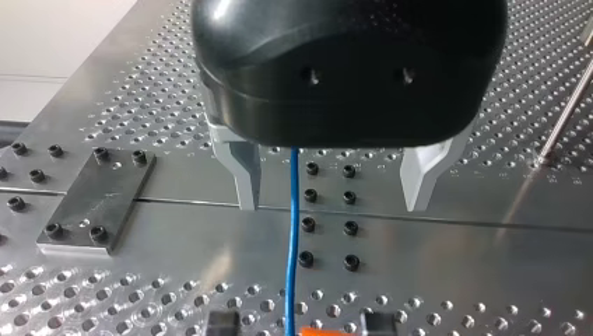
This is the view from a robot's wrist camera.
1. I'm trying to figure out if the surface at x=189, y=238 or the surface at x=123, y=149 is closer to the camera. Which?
The surface at x=189, y=238 is in front.
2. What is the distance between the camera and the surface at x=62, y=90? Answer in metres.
About 0.420 m from the camera.
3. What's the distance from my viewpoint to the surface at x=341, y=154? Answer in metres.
It's about 0.364 m away.
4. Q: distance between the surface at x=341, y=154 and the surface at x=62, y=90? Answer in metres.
Close to 0.284 m.
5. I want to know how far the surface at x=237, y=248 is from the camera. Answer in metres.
The surface at x=237, y=248 sits about 0.289 m away.
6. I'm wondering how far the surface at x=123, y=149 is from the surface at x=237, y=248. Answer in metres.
0.146 m
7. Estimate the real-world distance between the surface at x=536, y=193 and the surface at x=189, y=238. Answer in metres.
Looks like 0.268 m.
